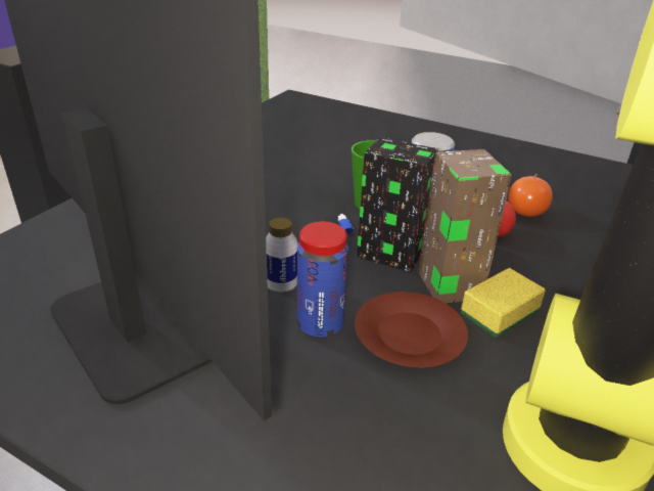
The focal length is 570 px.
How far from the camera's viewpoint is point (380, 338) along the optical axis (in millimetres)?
722

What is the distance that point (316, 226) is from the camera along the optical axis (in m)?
0.68

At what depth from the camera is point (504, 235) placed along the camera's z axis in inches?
37.08

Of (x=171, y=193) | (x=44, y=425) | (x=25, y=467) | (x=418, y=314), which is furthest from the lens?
(x=25, y=467)

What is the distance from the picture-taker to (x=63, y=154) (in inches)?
29.48

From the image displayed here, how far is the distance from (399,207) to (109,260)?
1.267ft

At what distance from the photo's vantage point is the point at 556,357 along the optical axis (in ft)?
1.63

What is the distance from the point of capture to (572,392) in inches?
19.57

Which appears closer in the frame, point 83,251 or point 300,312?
point 300,312

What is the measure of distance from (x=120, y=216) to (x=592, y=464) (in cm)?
53.1

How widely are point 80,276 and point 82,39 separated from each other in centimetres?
38.5

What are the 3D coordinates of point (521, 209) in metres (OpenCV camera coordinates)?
(0.329, -0.061, 0.970)

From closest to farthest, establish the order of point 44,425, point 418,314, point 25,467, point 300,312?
point 44,425
point 300,312
point 418,314
point 25,467

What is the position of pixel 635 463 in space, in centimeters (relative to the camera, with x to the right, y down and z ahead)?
(29.1, 20.6, 54.3)

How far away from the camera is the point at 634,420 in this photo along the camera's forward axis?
19.04 inches

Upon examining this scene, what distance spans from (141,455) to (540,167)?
36.67 inches

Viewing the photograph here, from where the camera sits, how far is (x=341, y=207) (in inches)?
39.54

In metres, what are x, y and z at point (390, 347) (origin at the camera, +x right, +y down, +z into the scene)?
(0.079, 0.125, 0.709)

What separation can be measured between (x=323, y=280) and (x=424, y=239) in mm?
206

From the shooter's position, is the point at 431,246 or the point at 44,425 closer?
the point at 44,425

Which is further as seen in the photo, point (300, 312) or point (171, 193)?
point (300, 312)

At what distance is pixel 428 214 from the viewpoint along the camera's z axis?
0.79 meters

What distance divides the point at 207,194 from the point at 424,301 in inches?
16.80
